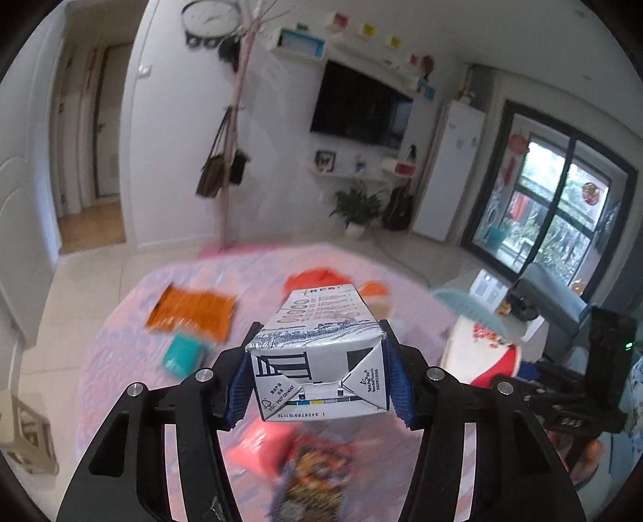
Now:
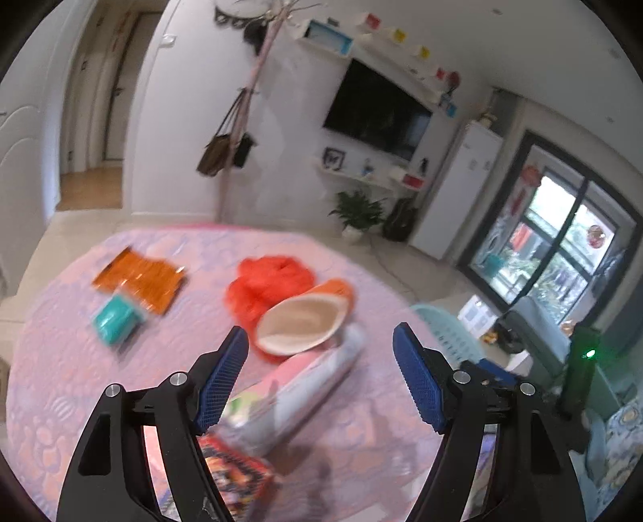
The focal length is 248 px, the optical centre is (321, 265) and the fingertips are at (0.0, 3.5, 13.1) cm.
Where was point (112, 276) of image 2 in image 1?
[164, 316]
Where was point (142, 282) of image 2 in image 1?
[197, 315]
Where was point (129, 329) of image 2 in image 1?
[199, 362]
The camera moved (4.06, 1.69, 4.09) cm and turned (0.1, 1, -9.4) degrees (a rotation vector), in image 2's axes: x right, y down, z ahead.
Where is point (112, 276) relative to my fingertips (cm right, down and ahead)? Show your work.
Match in image 1: (164, 316)
Lens distortion: too large to triangulate
Depth ≈ 21.7 cm
Right of the camera ≈ -24.8 cm
Down from the camera ≈ 1.3 cm
Offset = (right, down, depth) − fingertips = (-24.8, 1.3, 21.7) − (0.0, 3.5, 13.1) = (-24.8, -2.2, 8.6) cm
If I closed now, would that point be between the fingertips? no
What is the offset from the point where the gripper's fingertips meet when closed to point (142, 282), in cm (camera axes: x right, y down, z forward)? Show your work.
Match in image 1: (197, 315)
Lens distortion: too large to triangulate
Depth ≈ 23.3 cm
Right of the camera ≈ -20.8 cm
Down from the camera ≈ 1.9 cm
Offset = (right, down, depth) − fingertips = (-20.8, 1.9, 23.3) − (0.0, 3.5, 13.1) = (-20.8, -1.6, 10.2) cm
If I closed now, would that point be between the fingertips? no
